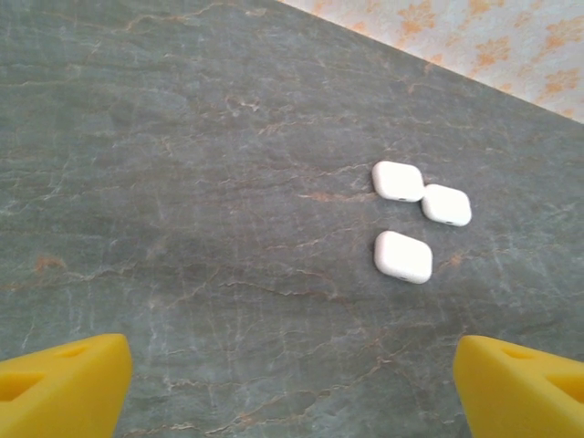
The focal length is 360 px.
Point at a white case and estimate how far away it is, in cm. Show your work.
Location: (402, 257)
Endpoints: (375, 248), (431, 267)
Size in pixels = √((431 − 375)² + (267 − 248)²) = 59 px
True size ≈ 5.8 cm
Distance = focal length × true size ÷ size in pixels = 360 × 5.8 ÷ 59 = 35.4 cm
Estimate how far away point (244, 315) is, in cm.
28.7
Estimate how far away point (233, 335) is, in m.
0.28
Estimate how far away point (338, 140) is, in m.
0.41
